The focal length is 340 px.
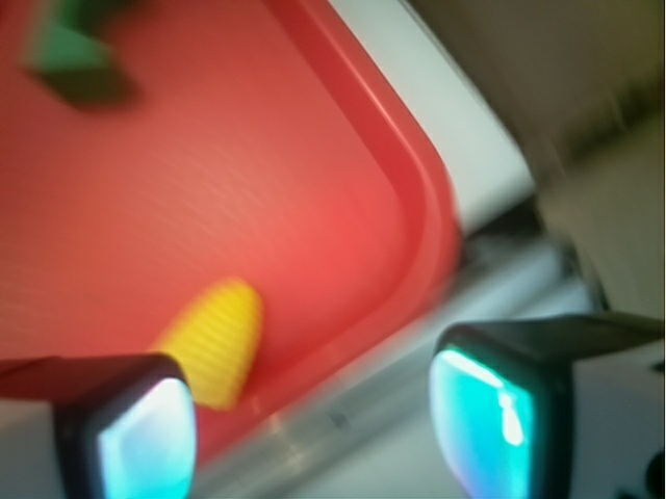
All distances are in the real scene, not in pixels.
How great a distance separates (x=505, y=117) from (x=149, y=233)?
0.165 metres

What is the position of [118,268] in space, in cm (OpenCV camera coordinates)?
(-8.2, 0.6, 13.9)

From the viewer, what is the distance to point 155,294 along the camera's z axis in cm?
13.8

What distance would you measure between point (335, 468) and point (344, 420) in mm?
20

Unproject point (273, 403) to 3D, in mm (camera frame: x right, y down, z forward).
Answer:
(-15, 53, 121)

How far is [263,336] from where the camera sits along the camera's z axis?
0.453 feet

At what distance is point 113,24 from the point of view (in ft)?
0.494

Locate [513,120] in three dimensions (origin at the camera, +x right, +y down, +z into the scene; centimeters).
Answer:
(8.9, -6.1, 15.0)

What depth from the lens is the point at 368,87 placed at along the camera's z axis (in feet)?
0.437

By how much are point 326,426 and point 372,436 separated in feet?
0.062

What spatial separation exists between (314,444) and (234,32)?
18.2 cm

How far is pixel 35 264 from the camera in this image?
138 millimetres

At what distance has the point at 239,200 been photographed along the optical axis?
14.4cm

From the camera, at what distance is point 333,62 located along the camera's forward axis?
140 millimetres

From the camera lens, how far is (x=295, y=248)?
142 millimetres

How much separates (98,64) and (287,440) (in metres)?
0.168

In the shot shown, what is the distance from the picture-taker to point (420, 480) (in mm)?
135

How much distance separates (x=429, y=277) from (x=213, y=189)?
0.093m
